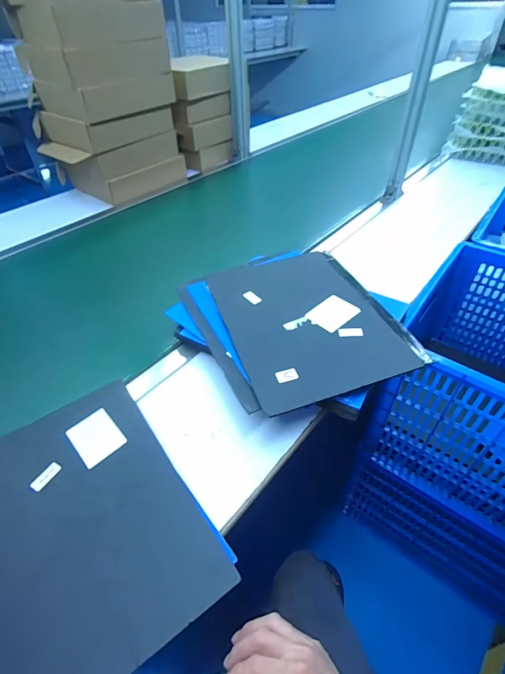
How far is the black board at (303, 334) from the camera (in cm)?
63.5
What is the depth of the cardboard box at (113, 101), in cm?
113.8
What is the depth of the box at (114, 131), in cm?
118.0
